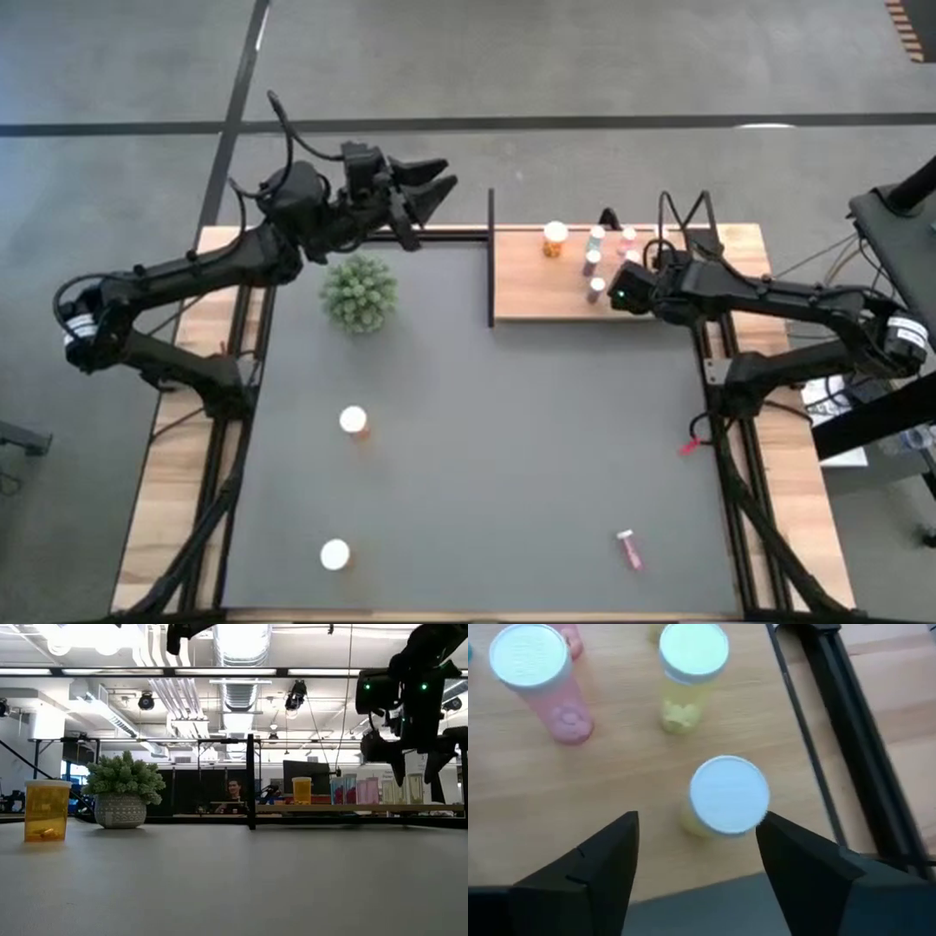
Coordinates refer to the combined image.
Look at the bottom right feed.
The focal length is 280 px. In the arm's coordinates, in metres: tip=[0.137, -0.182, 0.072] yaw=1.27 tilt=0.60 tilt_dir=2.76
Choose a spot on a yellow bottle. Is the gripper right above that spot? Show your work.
Yellow bottle: at (724, 797)
Where the gripper would land: (703, 826)
Error right in the picture ~ 0.003 m
Error up in the picture ~ 0.007 m
Picture right, in the arm's axes = (cos(yaw), sin(yaw)) = (cos(1.27), sin(1.27)) = (0.296, 0.955)
Picture up, in the arm's axes = (-sin(yaw), cos(yaw)) = (-0.955, 0.296)
Move = error right * picture right + error up * picture up = 0.003 * (0.296, 0.955) + 0.007 * (-0.955, 0.296) = (-0.006, 0.005) m
Target = tip + move = (0.137, -0.182) + (-0.006, 0.005) = (0.131, -0.177) m
Distance to move = sqrt((-0.006)**2 + 0.005**2) = 0.008 m
Lined up (within 0.02 m)? 0.008 < 0.02, so yes
